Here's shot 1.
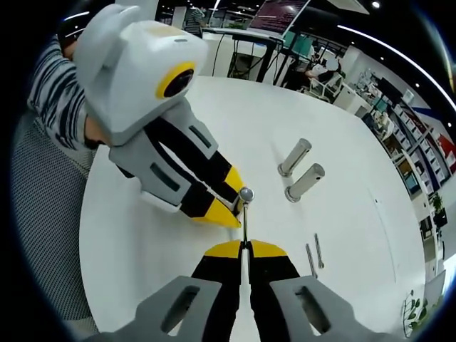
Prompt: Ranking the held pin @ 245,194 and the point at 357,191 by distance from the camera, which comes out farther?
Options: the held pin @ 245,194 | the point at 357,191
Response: the point at 357,191

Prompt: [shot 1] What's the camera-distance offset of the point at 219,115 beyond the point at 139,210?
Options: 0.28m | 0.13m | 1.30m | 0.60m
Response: 0.13m

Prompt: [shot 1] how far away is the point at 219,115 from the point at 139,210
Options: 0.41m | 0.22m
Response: 0.22m

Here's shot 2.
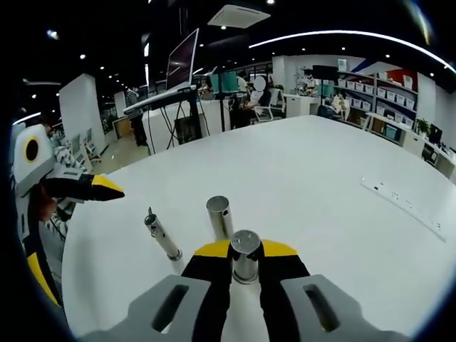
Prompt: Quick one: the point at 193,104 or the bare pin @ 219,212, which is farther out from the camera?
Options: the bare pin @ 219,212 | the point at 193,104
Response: the point at 193,104

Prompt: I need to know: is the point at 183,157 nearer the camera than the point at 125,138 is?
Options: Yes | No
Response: Yes

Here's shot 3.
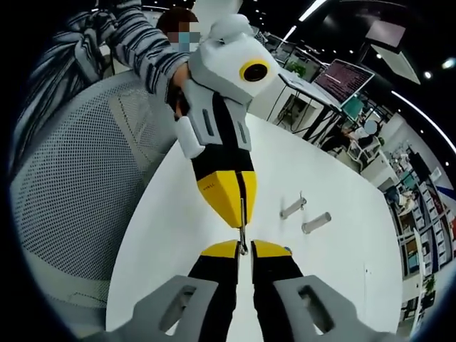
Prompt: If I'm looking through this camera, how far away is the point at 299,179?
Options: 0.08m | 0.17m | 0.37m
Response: 0.37m

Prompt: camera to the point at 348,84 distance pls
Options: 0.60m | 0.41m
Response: 0.41m

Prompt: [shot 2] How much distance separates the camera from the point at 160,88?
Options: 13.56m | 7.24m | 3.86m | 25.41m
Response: 3.86m

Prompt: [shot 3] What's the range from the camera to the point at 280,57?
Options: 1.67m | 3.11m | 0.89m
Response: 3.11m

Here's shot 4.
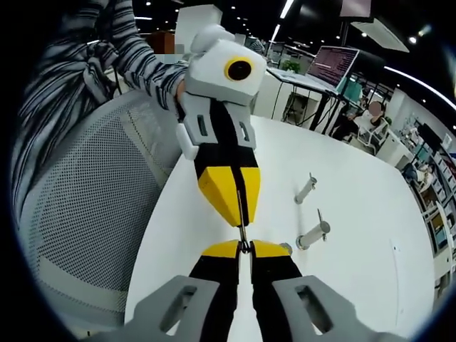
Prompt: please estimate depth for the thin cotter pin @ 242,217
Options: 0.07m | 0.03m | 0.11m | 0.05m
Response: 0.11m

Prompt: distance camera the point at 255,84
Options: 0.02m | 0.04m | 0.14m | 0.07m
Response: 0.14m

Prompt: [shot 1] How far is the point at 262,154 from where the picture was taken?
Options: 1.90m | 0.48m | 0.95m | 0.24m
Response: 0.24m

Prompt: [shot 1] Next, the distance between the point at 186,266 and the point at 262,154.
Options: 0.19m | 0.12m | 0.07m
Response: 0.19m

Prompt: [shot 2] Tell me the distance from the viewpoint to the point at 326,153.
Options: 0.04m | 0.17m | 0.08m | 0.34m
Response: 0.34m

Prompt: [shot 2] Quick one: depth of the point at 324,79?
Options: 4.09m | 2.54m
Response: 2.54m

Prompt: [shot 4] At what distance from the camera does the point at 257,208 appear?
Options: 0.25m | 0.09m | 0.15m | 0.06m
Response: 0.25m

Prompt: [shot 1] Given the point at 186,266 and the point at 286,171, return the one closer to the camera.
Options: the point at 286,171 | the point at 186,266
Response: the point at 186,266

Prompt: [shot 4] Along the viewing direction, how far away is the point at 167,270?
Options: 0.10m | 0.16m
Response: 0.16m

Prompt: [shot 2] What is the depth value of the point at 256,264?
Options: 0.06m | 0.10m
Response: 0.10m

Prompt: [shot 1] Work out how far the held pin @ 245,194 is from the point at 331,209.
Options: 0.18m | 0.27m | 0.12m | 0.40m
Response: 0.18m

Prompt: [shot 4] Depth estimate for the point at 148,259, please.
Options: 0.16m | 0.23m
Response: 0.16m

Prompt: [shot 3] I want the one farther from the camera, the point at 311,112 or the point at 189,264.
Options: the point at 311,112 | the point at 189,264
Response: the point at 311,112

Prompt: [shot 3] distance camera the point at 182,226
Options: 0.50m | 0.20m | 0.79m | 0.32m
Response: 0.20m

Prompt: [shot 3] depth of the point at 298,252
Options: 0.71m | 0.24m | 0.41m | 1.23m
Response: 0.24m

